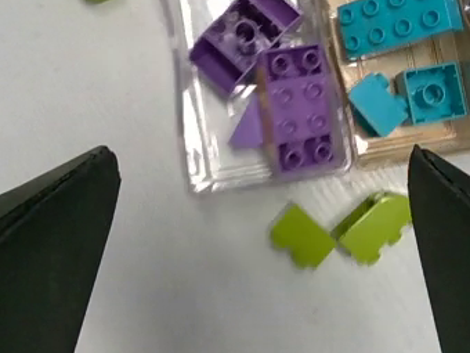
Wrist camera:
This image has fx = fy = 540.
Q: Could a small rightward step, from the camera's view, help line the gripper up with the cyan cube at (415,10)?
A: yes
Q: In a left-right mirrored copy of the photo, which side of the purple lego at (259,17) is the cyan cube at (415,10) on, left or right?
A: left
